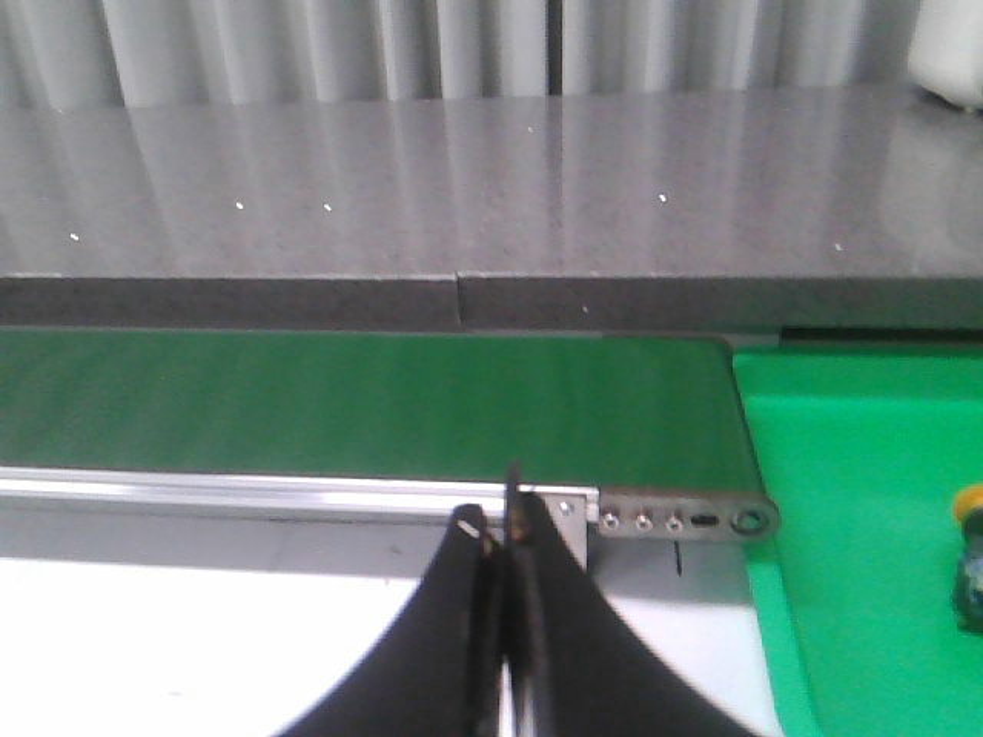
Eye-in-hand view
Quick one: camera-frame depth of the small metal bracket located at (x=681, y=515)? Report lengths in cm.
35.5 centimetres
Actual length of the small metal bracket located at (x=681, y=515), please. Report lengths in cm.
8.1 centimetres
